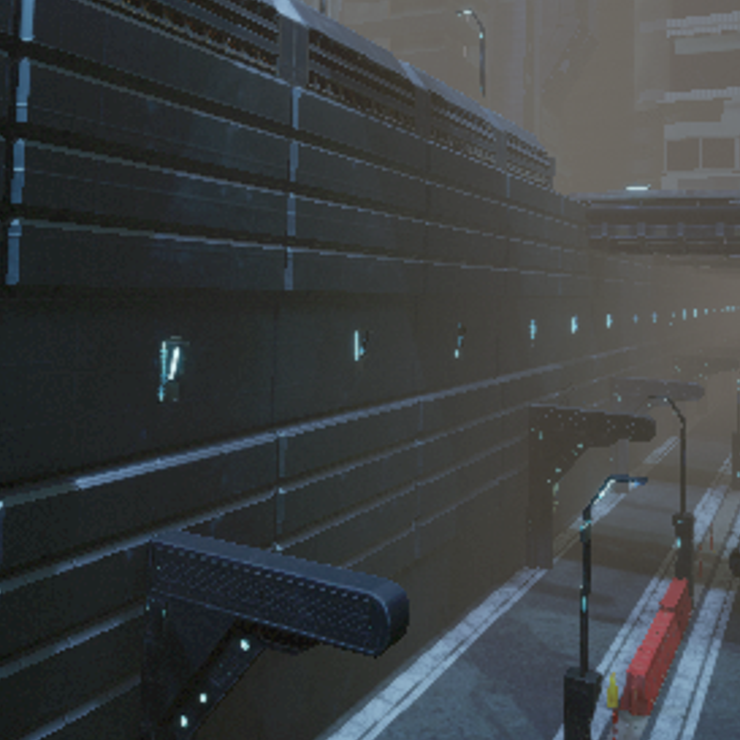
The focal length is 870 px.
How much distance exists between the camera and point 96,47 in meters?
10.2

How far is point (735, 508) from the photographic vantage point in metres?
38.0

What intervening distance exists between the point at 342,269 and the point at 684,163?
60961mm

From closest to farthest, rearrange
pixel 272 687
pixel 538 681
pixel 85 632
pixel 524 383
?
pixel 85 632 < pixel 272 687 < pixel 538 681 < pixel 524 383

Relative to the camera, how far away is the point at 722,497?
40.1 metres

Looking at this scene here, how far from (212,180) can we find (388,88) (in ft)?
24.7

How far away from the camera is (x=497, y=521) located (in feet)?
87.3

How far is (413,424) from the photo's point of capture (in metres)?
20.1

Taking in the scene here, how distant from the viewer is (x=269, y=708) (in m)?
15.9

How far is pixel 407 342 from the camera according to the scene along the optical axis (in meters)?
20.0

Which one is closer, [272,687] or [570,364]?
[272,687]

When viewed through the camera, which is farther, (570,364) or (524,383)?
(570,364)

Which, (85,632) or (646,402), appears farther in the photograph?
(646,402)

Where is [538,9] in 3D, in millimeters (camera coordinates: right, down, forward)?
(13629, -29602, 68353)

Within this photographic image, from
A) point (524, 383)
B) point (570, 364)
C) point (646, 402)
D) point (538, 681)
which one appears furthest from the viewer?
point (646, 402)

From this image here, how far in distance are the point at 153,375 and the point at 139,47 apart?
4542 mm

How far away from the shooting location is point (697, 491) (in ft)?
134

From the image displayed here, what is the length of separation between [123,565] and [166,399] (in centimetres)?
227

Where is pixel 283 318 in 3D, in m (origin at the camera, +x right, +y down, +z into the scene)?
(-1.56, -0.97, 15.14)

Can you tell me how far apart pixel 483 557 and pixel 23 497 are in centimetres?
1748

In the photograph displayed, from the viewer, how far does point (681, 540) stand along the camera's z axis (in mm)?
25639

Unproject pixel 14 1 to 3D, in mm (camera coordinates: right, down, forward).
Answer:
(-4046, -4184, 9011)

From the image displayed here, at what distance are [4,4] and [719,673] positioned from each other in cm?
2061
